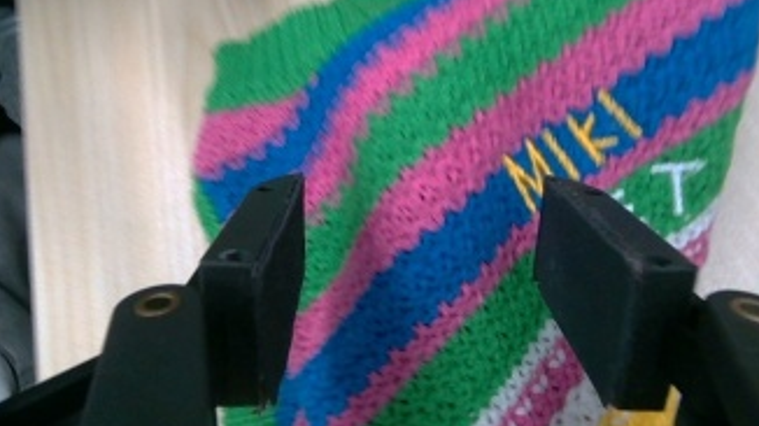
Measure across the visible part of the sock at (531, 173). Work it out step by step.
Actual size: about 13.2 cm
Edge pixels: (199, 173), (725, 173)
Apparent size = 725 - 199 = 526 px
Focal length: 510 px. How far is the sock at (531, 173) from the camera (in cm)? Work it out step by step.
Depth = focal length * actual size / apparent size = 510 * 13.2 / 526 = 12.8 cm
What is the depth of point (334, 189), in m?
0.127
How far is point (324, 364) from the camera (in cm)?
10.7
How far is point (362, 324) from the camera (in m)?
0.107
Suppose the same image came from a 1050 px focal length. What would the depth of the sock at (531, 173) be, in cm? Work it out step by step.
Depth = focal length * actual size / apparent size = 1050 * 13.2 / 526 = 26.3 cm
